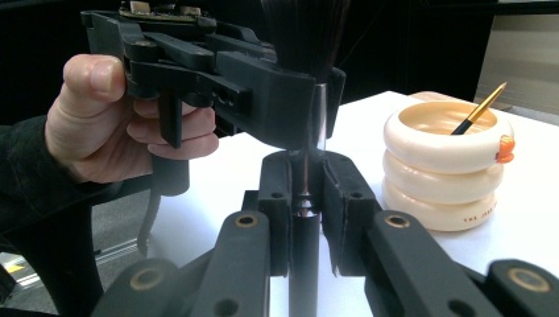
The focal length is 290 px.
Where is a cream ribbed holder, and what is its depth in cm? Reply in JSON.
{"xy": [443, 168], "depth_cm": 22.9}
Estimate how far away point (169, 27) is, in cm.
14.5
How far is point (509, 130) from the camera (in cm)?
22.5
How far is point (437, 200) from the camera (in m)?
0.247
